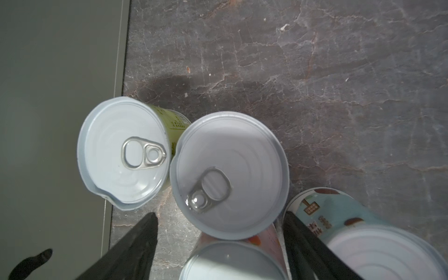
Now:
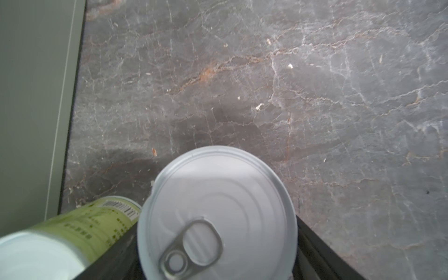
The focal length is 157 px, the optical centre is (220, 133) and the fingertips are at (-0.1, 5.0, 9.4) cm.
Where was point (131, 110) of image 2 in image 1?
[171, 34]
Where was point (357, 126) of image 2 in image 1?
[391, 45]
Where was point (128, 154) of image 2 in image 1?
[168, 71]
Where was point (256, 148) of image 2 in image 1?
[277, 66]
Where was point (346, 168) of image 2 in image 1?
[370, 88]
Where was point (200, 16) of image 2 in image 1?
out of view
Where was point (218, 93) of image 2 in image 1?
[246, 16]
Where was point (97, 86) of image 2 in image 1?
[145, 14]
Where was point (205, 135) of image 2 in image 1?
[231, 55]
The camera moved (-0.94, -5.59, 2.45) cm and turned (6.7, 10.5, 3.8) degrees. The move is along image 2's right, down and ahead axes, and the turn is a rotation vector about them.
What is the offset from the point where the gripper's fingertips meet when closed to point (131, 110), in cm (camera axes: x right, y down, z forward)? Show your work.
Same point in image 1: (171, 34)
Lens distortion: small, but non-square pixels can throw off triangulation
Estimated depth ≈ 14.2 cm
Right of the camera = (x − centre x) × depth ÷ focal length = (131 − 220) × 14.2 ÷ 157 = -8.0 cm
Down from the camera = (y − centre y) × depth ÷ focal length = (110 − 133) × 14.2 ÷ 157 = -2.1 cm
From the fingertips = (right, down, depth) − fingertips = (-8.0, -2.1, 14.2) − (-0.1, 5.0, 9.4) = (-7.9, -7.1, 4.8) cm
Would closing now pinch that exact spot? no
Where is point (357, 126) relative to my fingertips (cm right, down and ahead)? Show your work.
Same point in image 1: (391, 45)
Lens distortion: small
With the camera's turn undone = (391, 45) rotated by (-6.7, -10.5, -3.8) degrees = (327, 71)
Shift in y = 71 − 126 = -55 px
Pixels from centre = 71 − 133 = -62 px
Depth = (focal length × move down − pixels from centre × move ahead) ÷ shift = (157 × (-5.59) − (-62) × 2.45) ÷ (-55) = (-877.63 − (-151.9)) ÷ (-55) = -725.73 ÷ (-55) = 13.2 cm
Right of the camera = (x − centre x) × depth ÷ focal length = (357 − 220) × 13.2 ÷ 157 = 11.5 cm
Down from the camera = (y − centre y) × depth ÷ focal length = (126 − 133) × 13.2 ÷ 157 = -0.6 cm
From the fingertips = (right, down, depth) − fingertips = (11.5, -0.6, 13.2) − (-0.1, 5.0, 9.4) = (11.6, -5.6, 3.8) cm
Would closing now pinch that exact spot? no
